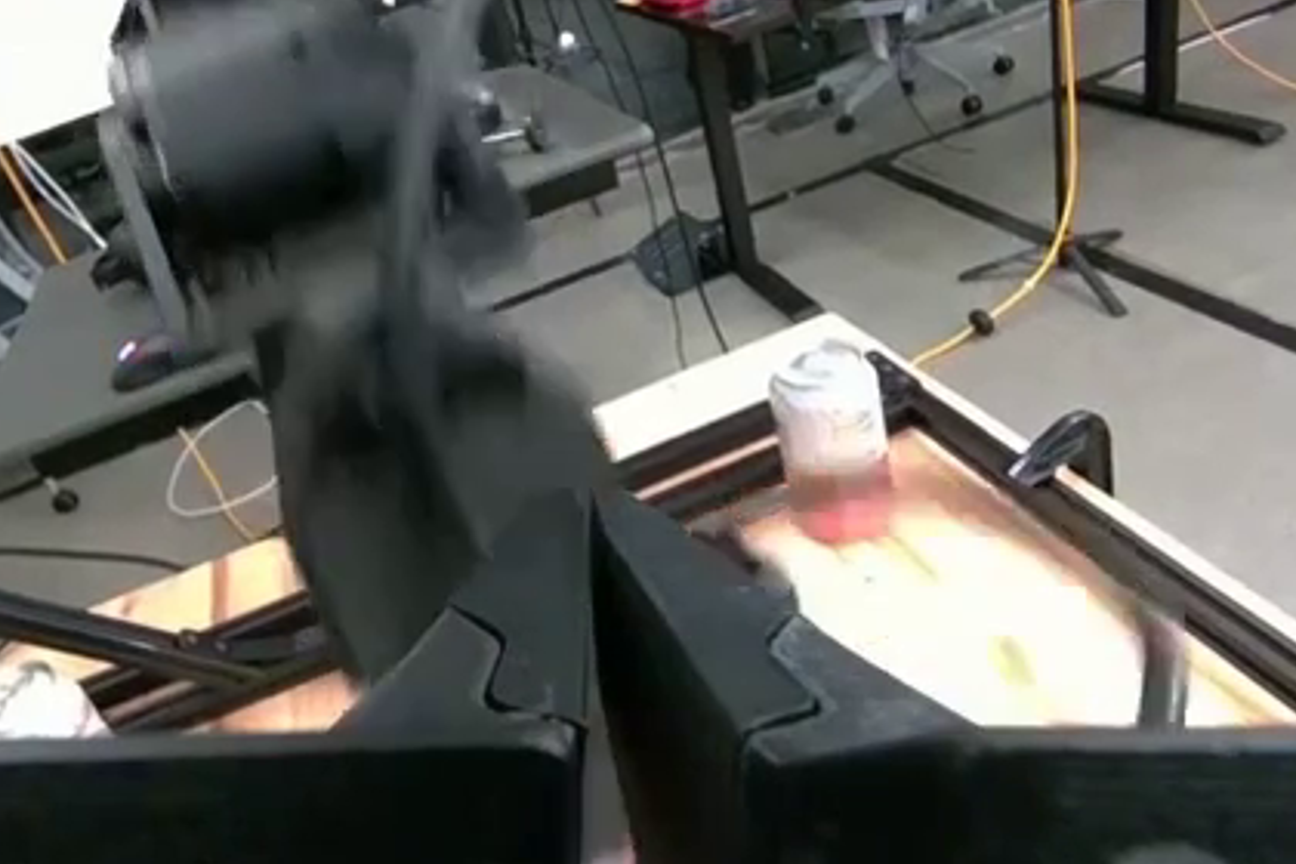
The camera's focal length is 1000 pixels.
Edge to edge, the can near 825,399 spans 6.4 centimeters.
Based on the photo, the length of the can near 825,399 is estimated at 12.8 centimeters.
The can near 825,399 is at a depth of 60.6 centimeters.
